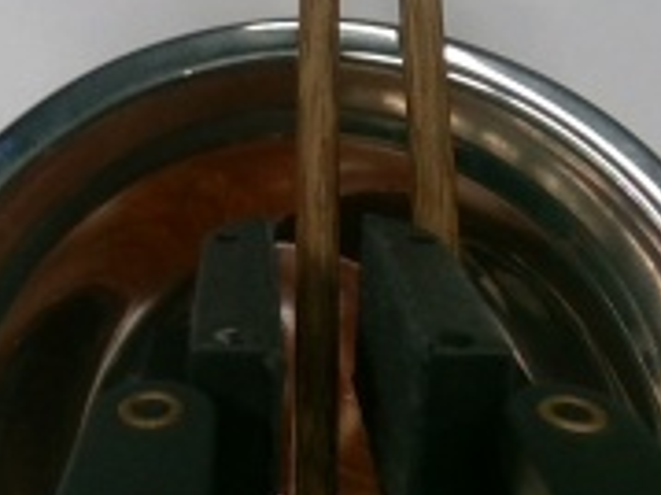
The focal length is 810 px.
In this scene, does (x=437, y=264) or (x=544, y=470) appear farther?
(x=437, y=264)

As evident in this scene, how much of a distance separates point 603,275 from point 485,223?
0.02 m

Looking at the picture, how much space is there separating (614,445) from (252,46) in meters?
0.09

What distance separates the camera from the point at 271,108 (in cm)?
13.9

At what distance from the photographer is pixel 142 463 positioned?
62 mm

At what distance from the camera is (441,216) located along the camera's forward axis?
9.9 cm

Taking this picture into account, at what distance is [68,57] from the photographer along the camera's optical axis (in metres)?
0.19

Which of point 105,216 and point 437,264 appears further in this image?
point 105,216

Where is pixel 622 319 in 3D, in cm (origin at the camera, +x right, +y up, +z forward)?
(4.6, -1.1, 13.4)

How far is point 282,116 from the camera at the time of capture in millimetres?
137

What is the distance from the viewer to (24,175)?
12.7 cm

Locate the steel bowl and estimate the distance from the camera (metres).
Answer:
[9, 223], 0.128 metres

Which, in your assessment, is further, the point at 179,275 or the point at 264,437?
the point at 179,275

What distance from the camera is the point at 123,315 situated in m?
0.15

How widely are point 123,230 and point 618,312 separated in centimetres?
8.5

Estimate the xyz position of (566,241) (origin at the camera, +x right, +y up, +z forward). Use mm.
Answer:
(38, 1, 137)

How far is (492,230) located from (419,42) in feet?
0.11

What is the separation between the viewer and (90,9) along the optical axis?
19.6 centimetres
